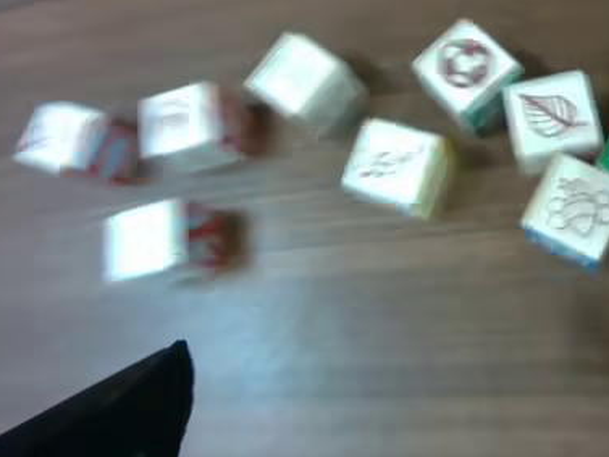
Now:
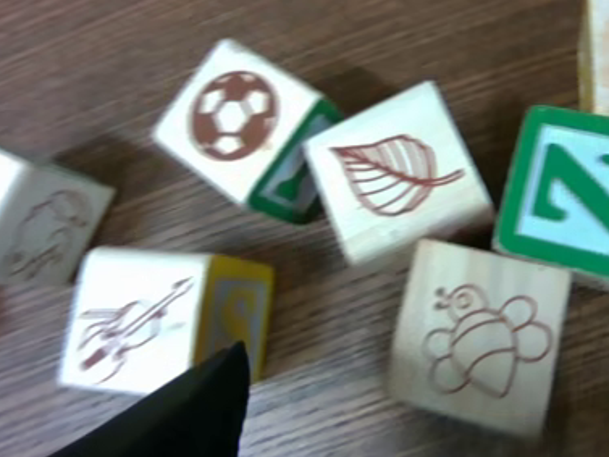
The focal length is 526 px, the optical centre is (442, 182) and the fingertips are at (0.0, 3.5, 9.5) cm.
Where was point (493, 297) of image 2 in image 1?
[591, 188]
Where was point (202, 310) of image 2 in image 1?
[429, 164]
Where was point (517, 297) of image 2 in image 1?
[604, 191]
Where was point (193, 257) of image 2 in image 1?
[430, 134]
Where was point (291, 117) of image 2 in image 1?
[497, 71]
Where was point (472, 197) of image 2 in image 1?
[590, 137]
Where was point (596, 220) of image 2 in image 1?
out of view
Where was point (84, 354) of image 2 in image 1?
[360, 170]
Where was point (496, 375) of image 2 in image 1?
[583, 226]
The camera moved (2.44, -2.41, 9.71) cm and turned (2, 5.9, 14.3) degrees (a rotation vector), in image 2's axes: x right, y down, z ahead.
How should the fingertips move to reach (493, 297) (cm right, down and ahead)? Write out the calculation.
Same point in image 1: (591, 188)
Lens distortion: small
Corrected for the turn = (591, 188) rotated by (-2, -5.9, -14.3) degrees = (534, 176)
Shift in y = 176 - 297 = -121 px
Pixels from centre = 176 - 182 = -6 px
Depth = (focal length * move down - pixels from centre * move ahead) / shift = (526 * (-2.41) - (-6) * 9.71) / (-121) = (-1267.66 - (-58.26)) / (-121) = -1209.4 / (-121) = 10.0 cm
Right of the camera = (x - centre x) * depth / focal length = (493 - 442) * 10.0 / 526 = 1.0 cm
Down from the camera = (y - centre y) * depth / focal length = (297 - 182) * 10.0 / 526 = 2.2 cm
From the fingertips = (right, down, depth) - fingertips = (1.0, 2.2, 10.0) - (0.0, 3.5, 9.5) = (1.0, -1.3, 0.5) cm
If I closed now, would that point be between the fingertips? maybe
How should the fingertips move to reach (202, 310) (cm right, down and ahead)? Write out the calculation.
Same point in image 1: (429, 164)
Lens distortion: small
Corrected for the turn = (429, 164) rotated by (-2, -5.9, -14.3) degrees = (373, 193)
Shift in x = 373 - 202 = 171 px
Pixels from centre = 373 - 442 = -69 px
Depth = (focal length * move right - pixels from centre * move ahead) / shift = (526 * 2.44 - (-69) * 9.71) / 171 = (1283.44 - (-669.99)) / 171 = 1953.43 / 171 = 11.4 cm
Right of the camera = (x - centre x) * depth / focal length = (202 - 442) * 11.4 / 526 = -5.2 cm
Down from the camera = (y - centre y) * depth / focal length = (310 - 182) * 11.4 / 526 = 2.8 cm
From the fingertips = (right, down, depth) - fingertips = (-5.2, 2.8, 11.4) - (0.0, 3.5, 9.5) = (-5.2, -0.7, 1.9) cm
If I closed now, would that point be between the fingertips? no
